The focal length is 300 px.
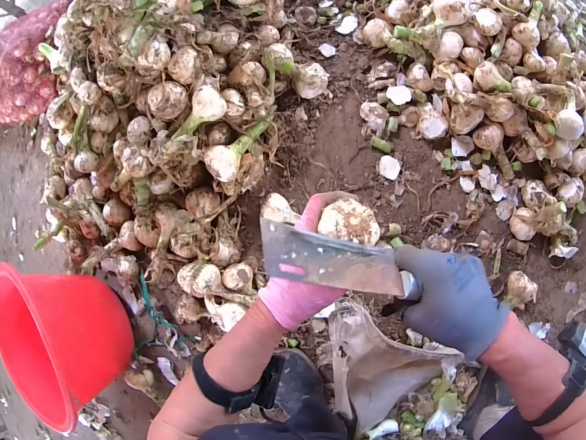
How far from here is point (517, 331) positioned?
0.200 meters

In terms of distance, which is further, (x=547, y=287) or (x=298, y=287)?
(x=547, y=287)

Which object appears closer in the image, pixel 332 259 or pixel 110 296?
pixel 332 259

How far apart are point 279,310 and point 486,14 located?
0.508 m

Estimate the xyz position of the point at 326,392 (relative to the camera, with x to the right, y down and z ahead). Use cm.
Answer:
(4.6, 29.7, 45.4)

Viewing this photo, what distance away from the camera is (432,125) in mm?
425

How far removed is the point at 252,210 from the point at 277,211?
0.067 meters

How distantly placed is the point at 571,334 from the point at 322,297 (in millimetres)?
279

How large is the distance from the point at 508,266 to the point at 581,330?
24.5 cm

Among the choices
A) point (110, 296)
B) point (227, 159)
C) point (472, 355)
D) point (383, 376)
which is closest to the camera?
point (472, 355)

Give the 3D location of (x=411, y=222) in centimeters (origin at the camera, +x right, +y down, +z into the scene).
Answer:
(19.0, 0.6, 45.9)

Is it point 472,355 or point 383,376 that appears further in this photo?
point 383,376

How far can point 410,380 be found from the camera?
0.418 meters

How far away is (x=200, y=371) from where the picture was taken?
25.7cm

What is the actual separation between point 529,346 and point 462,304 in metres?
0.088

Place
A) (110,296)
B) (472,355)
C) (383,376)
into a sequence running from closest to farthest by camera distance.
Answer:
(472,355) < (383,376) < (110,296)

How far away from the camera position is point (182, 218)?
38.7 cm

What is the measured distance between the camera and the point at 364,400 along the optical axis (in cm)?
42.9

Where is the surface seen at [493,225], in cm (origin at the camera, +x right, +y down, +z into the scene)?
(33.9, 1.5, 43.1)

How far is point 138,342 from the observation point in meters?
0.551

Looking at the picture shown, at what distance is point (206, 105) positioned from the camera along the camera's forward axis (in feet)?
1.194

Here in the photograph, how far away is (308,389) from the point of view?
0.442 meters

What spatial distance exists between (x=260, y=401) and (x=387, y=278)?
0.204 meters
